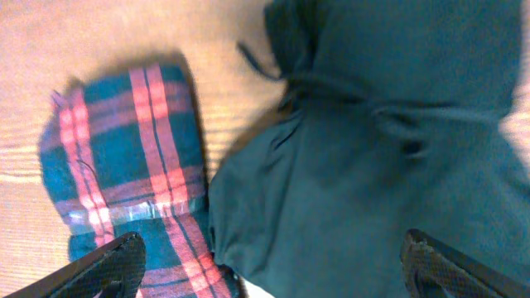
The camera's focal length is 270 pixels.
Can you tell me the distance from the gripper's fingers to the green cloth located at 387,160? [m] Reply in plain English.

It's 0.14 m.

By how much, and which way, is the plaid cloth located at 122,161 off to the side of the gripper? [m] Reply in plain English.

0.13 m left, more or less.

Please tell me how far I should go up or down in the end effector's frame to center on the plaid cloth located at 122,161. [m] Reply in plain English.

Move the gripper 0.04 m down.

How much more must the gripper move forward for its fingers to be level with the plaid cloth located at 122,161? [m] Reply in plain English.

Still 0.13 m.

